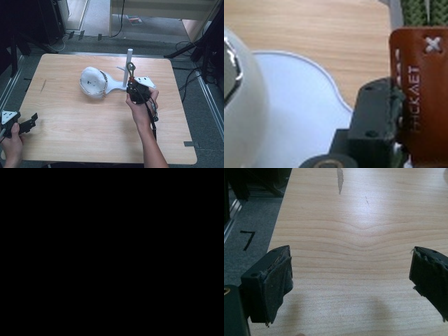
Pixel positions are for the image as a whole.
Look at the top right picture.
Between the spot at pixel (377, 77) and the spot at pixel (279, 156), the one more in the foreground is the spot at pixel (279, 156).
The front-to-back separation from the spot at pixel (243, 163) back to the spot at pixel (345, 0) is 20.2 cm.
Looking through the camera, the spot at pixel (299, 152) is about 26.7 cm away.
Checking the spot at pixel (239, 0) against the spot at pixel (367, 41), the farther from the camera turns out to be the spot at pixel (239, 0).
The Euclidean distance from the spot at pixel (279, 156) to the spot at pixel (243, 163) measures 4.8 cm.
